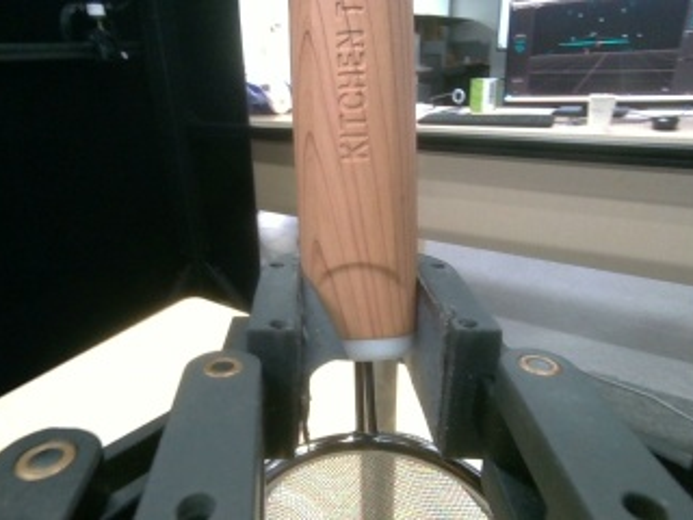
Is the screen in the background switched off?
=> No, the screen is on and showing a dark display with some bright marks.
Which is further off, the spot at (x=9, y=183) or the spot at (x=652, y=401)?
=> The spot at (x=652, y=401)
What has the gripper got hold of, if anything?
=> It is holding the wood-look handle of a wire mesh strainer.
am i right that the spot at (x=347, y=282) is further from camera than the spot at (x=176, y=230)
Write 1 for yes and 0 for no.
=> 0
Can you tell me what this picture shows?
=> A dark gray gripper holds a mesh strainer upright by its wood-look handle, with a pale surface below and a desk with a lit monitor in the background.
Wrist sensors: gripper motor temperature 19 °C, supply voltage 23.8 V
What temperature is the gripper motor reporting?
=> 19 °C
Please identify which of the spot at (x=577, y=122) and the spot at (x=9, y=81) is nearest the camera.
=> The spot at (x=9, y=81)
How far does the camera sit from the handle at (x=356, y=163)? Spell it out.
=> Nine centimetres
